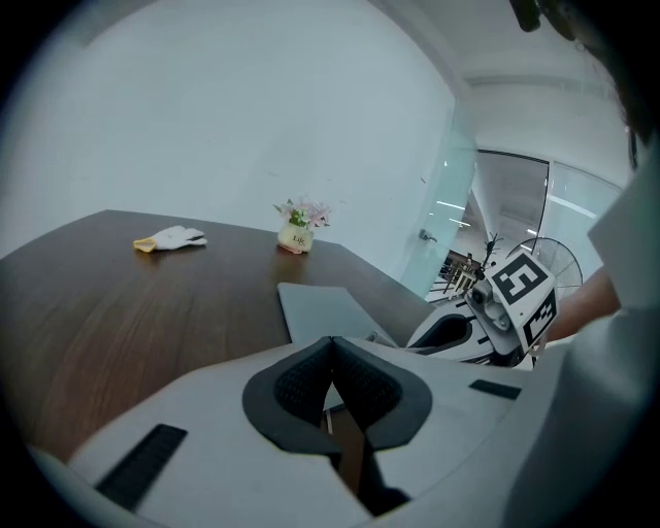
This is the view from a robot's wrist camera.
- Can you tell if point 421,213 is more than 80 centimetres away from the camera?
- yes
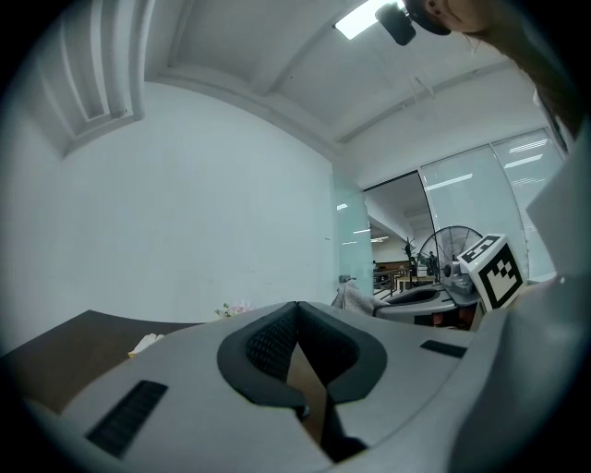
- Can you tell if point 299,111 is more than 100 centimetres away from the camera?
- yes
